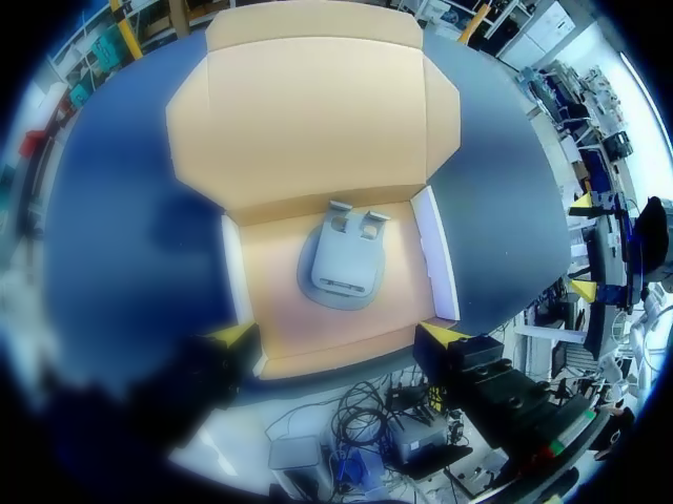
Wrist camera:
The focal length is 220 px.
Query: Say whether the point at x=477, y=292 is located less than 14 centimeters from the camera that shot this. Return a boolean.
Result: False
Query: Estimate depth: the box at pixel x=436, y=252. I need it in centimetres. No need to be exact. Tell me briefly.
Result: Close to 21 centimeters.
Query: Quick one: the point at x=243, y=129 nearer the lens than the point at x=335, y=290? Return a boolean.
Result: True
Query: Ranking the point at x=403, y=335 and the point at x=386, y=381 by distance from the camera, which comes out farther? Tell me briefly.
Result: The point at x=386, y=381, I'd say.
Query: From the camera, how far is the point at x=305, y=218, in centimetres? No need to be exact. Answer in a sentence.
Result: It's about 22 centimeters away.
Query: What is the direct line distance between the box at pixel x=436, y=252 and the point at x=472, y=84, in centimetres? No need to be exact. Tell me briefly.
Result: About 42 centimeters apart.
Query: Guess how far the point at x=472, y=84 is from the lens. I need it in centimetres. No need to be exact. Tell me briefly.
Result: About 32 centimeters.
